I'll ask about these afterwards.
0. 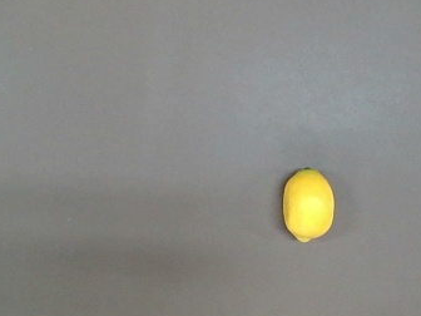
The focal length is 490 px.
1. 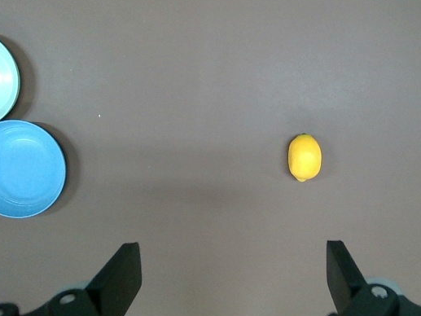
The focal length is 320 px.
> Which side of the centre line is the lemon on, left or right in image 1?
Right
